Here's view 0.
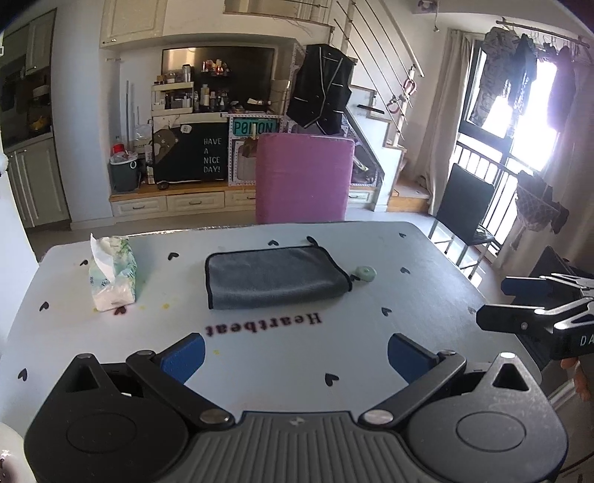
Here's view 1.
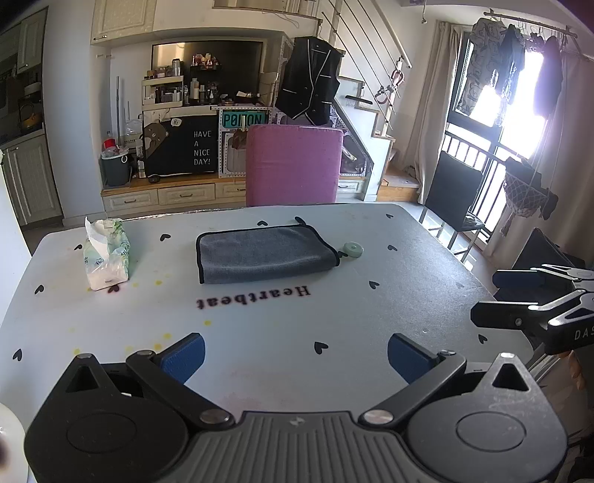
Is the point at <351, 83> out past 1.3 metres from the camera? yep
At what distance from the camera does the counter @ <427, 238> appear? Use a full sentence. The range from the camera to the counter @ <427, 238> is 0.81 metres.
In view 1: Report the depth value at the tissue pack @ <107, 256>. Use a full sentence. In camera coordinates, the tissue pack @ <107, 256> has a depth of 0.46 metres.
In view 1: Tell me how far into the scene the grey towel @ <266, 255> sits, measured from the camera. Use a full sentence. The grey towel @ <266, 255> is at a depth of 0.62 metres.
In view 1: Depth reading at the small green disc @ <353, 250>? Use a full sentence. The scene depth at the small green disc @ <353, 250> is 0.67 metres.
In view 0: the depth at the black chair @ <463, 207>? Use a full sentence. The distance from the camera to the black chair @ <463, 207> comes out to 1.65 metres.
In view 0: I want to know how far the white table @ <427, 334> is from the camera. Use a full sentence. The estimated depth of the white table @ <427, 334> from the camera is 0.54 metres.
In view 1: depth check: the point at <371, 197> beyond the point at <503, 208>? yep
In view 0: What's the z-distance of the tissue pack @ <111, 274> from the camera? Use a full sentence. The scene depth at the tissue pack @ <111, 274> is 0.46 metres.
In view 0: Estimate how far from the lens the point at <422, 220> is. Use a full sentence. By my estimate, the point at <422, 220> is 2.78 metres from the camera.
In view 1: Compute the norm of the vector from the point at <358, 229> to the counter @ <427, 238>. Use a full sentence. In the real scene, the point at <358, 229> and the counter @ <427, 238> are separated by 0.24 metres, point to point.
